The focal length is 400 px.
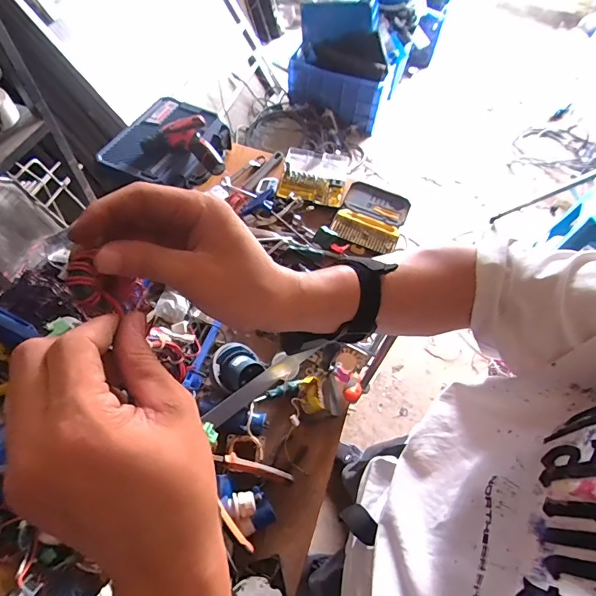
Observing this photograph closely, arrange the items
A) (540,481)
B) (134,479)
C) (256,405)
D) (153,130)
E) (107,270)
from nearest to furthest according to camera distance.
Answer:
1. (134,479)
2. (107,270)
3. (540,481)
4. (256,405)
5. (153,130)

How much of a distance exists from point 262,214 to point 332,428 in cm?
60.4

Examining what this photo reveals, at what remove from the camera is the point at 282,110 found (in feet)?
8.902

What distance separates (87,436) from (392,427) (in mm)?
1556

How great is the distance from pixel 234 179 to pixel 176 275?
3.481ft

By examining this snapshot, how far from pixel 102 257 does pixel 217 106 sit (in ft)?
7.938

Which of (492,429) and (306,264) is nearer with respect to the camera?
(492,429)

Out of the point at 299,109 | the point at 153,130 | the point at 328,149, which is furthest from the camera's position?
the point at 299,109

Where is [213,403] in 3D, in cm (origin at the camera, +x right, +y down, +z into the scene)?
(-17.1, 21.4, 82.1)

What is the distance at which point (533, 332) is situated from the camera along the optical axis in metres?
0.326

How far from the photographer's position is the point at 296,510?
0.756m

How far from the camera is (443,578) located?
345 millimetres

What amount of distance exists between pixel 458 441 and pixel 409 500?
8.5 centimetres

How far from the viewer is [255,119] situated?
261.0 cm

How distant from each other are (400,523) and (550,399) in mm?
202

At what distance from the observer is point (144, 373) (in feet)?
0.652

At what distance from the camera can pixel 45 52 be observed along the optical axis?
1553 millimetres

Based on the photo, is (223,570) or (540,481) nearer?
(223,570)

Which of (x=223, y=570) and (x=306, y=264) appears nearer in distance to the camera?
(x=223, y=570)

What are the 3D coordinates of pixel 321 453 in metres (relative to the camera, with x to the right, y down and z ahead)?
(0.049, 0.322, 0.831)

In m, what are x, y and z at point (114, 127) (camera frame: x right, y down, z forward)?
(-0.821, -0.768, 1.804)

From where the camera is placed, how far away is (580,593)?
8.79 inches

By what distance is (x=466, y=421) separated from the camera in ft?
1.504
